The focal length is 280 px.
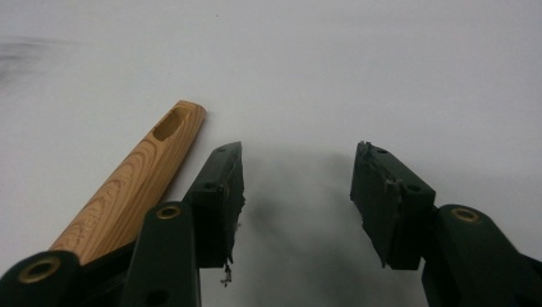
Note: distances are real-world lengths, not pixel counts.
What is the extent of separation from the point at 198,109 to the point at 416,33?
133 mm

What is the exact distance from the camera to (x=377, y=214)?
7.7 centimetres

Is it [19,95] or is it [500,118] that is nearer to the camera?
[500,118]

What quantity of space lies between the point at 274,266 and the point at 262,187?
0.03m

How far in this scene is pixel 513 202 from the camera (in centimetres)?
10.8

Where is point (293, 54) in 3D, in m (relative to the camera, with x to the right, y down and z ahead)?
(0.013, -0.058, 0.163)

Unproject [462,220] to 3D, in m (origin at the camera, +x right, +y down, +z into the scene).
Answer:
(0.042, 0.015, 0.061)

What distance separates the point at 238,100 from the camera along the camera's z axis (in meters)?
0.15

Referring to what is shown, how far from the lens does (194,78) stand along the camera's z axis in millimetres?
161

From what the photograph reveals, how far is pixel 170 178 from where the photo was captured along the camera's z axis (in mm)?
116

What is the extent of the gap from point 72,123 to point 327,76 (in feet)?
0.47

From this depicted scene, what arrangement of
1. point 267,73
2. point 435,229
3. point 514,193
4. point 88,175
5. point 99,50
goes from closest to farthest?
1. point 435,229
2. point 514,193
3. point 88,175
4. point 267,73
5. point 99,50

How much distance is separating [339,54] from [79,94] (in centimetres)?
15.5

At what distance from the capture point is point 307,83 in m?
0.15

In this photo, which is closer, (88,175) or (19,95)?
(88,175)

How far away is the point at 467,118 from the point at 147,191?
14.4 centimetres

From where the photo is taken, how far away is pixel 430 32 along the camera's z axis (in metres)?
0.16

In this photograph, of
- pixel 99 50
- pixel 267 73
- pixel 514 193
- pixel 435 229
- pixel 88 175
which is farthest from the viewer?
pixel 99 50

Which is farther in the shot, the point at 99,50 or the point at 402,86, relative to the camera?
the point at 99,50

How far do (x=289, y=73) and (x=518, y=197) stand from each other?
116 millimetres

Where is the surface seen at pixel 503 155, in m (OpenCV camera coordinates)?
(0.100, 0.001, 0.118)

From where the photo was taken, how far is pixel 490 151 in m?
0.12

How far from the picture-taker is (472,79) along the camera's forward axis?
140 millimetres
